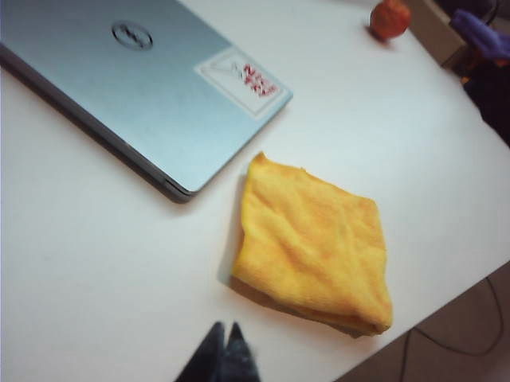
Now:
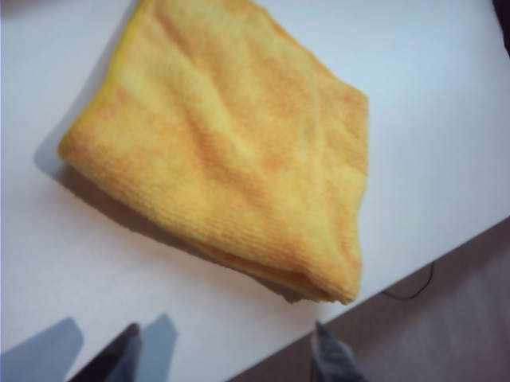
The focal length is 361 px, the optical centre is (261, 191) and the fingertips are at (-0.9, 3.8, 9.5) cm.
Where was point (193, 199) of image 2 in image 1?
[292, 283]
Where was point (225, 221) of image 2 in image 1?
[309, 292]
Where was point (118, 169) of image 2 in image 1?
[259, 275]
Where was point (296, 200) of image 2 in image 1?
[344, 274]
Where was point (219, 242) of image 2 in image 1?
[308, 304]
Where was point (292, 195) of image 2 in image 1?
[341, 271]
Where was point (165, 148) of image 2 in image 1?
[273, 260]
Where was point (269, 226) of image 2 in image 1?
[332, 291]
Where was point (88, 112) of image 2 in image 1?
[242, 251]
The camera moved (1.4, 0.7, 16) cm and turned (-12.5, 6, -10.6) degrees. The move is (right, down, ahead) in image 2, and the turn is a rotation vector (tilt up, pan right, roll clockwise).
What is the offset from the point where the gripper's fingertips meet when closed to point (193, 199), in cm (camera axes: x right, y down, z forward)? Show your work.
Same point in image 1: (292, 283)
Lens distortion: small
Without the rotation = (292, 283) rotated by (12.5, -6, 10.6) degrees = (244, 203)
Shift in x = 244 − 193 = 51 px
Pixels from centre = 244 − 261 = -17 px
Depth = (focal length × move right − pixels from centre × move ahead) / shift = (361 × 1.4 − (-17) × 16) / 51 = (505.4 − (-272)) / 51 = 777.4 / 51 = 15.2 cm
Right of the camera = (x − centre x) × depth / focal length = (193 − 261) × 15.2 / 361 = -2.9 cm
Down from the camera = (y − centre y) × depth / focal length = (199 − 191) × 15.2 / 361 = 0.3 cm
Offset = (right, down, depth) − fingertips = (-2.9, 0.3, 15.2) − (-0.9, 3.8, 9.5) = (-2.0, -3.5, 5.7) cm
Is that point where the fingertips would close? no
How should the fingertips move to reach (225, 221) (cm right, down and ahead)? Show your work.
Same point in image 1: (309, 292)
Lens distortion: small
Without the rotation = (309, 292) rotated by (12.5, -6, 10.6) degrees = (259, 214)
Shift in x = 259 − 225 = 34 px
Pixels from centre = 259 − 261 = -2 px
Depth = (focal length × move right − pixels from centre × move ahead) / shift = (361 × 1.4 − (-2) × 16) / 34 = (505.4 − (-32)) / 34 = 537.4 / 34 = 15.8 cm
Right of the camera = (x − centre x) × depth / focal length = (225 − 261) × 15.8 / 361 = -1.6 cm
Down from the camera = (y − centre y) × depth / focal length = (221 − 191) × 15.8 / 361 = 1.3 cm
Offset = (right, down, depth) − fingertips = (-1.6, 1.3, 15.8) − (-0.9, 3.8, 9.5) = (-0.7, -2.5, 6.3) cm
Is that point where the fingertips would close? no
